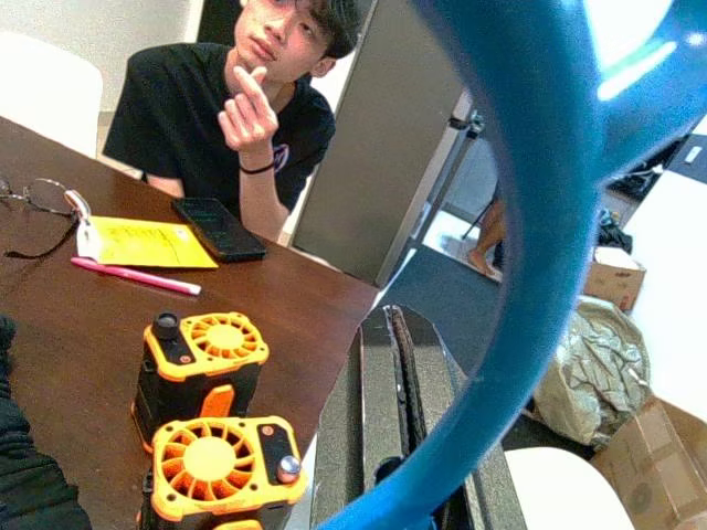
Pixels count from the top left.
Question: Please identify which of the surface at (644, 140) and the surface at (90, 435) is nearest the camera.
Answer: surface at (644, 140)

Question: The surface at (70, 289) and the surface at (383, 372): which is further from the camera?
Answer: surface at (70, 289)

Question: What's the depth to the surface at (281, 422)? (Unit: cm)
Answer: 28.5

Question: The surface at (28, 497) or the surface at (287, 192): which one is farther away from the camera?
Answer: surface at (287, 192)

